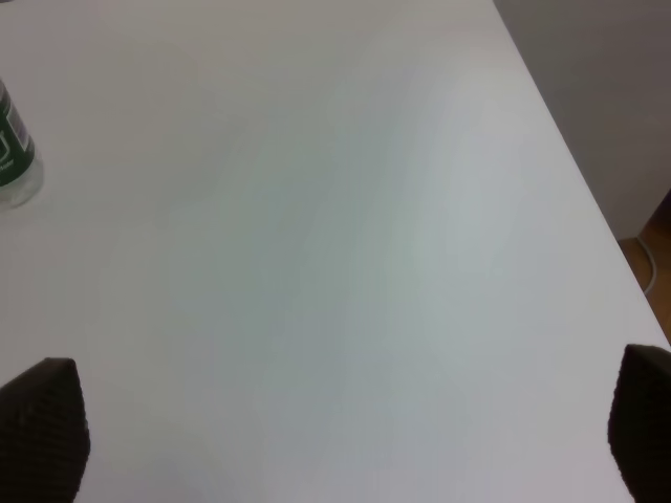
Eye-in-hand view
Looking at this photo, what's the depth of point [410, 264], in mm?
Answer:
420 mm
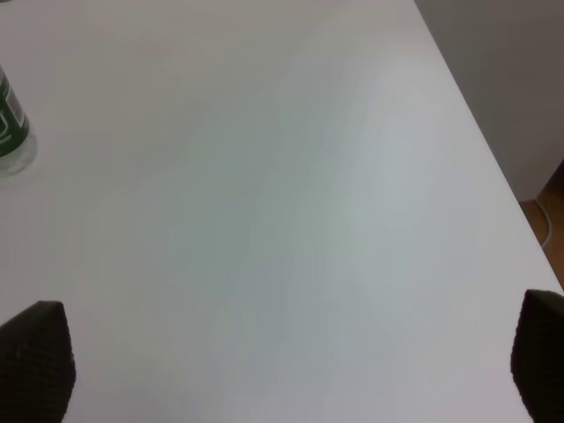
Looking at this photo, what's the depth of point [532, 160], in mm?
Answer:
1326 mm
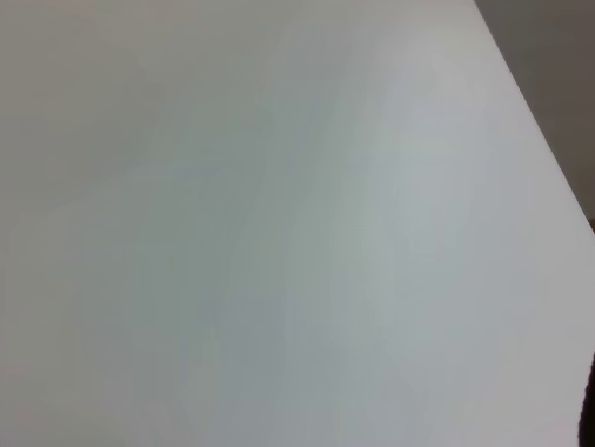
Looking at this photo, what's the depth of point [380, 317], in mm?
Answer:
393 mm
